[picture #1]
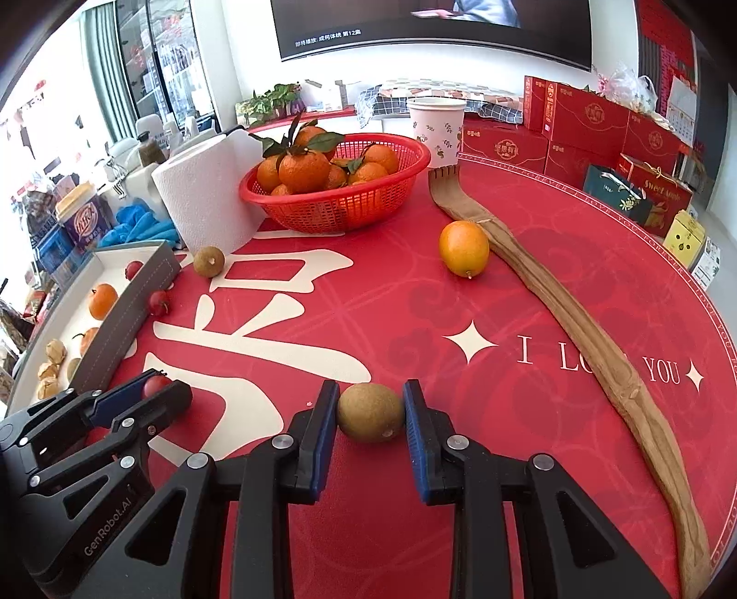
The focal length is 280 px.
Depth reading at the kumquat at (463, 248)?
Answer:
16.1 cm
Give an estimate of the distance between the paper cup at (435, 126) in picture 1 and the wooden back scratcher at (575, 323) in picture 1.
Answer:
25.3 cm
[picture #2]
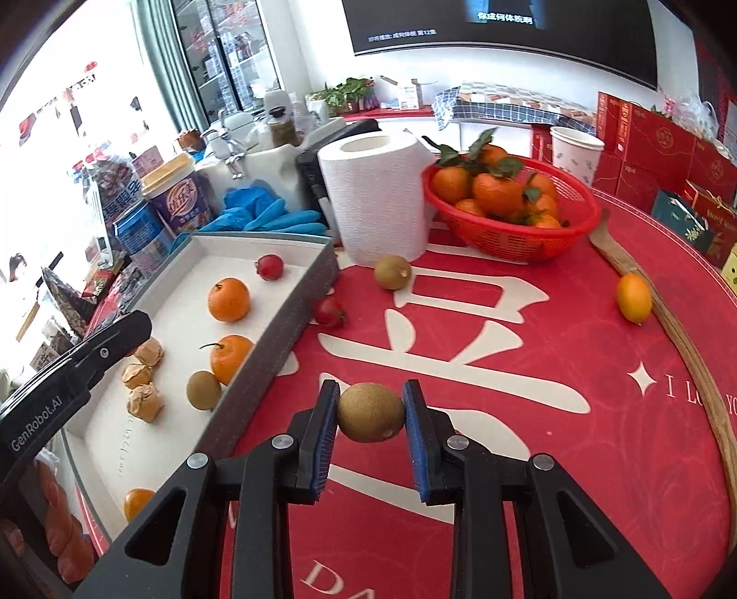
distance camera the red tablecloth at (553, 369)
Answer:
15.1 cm
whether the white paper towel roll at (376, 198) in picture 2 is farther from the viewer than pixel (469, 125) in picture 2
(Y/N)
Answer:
N
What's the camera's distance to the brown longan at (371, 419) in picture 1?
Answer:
10.0 cm
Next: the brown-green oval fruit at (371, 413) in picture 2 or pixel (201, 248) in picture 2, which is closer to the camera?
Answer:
the brown-green oval fruit at (371, 413) in picture 2
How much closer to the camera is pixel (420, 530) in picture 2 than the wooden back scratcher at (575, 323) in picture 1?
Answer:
2.7 cm
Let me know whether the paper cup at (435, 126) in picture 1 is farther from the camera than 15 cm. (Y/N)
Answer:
Y
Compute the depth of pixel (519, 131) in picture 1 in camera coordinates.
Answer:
95.3 cm
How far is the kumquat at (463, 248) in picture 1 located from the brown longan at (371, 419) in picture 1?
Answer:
11.4 cm
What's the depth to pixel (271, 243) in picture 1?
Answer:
23.2 cm
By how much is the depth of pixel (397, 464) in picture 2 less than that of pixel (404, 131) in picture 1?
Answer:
115.0 cm
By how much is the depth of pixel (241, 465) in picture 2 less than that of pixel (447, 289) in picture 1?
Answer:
10.6 cm
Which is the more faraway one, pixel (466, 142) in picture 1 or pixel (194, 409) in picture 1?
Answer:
pixel (466, 142) in picture 1
